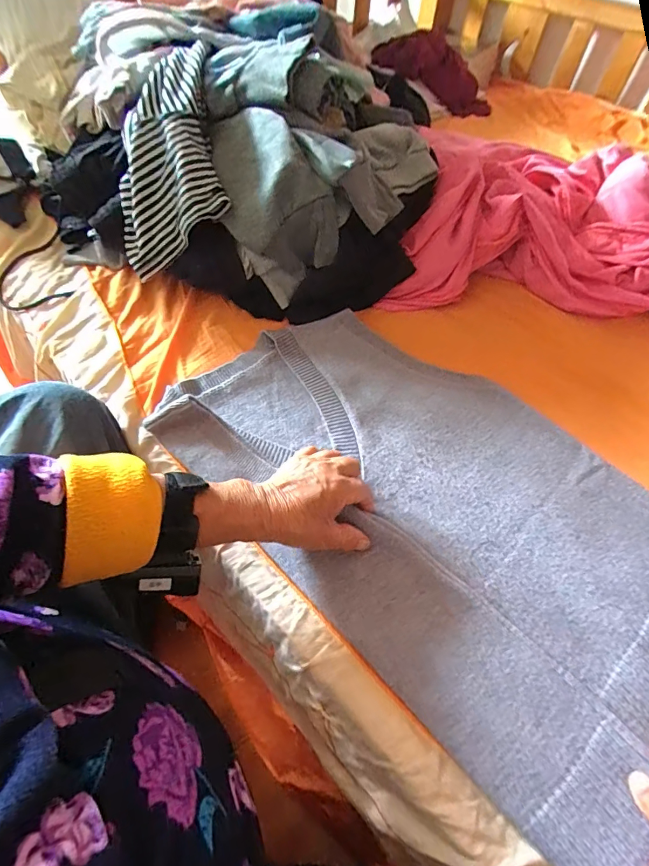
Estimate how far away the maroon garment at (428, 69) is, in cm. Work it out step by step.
Opposite edges: (379, 44), (488, 115)
Physical size ≈ 33.3 cm
Apparent size = √((488 − 379)² + (115 − 44)²) = 130 px
Focal length ≈ 430 px
Depth = focal length × physical size / apparent size = 430 × 33.3 / 130 = 110.1 cm
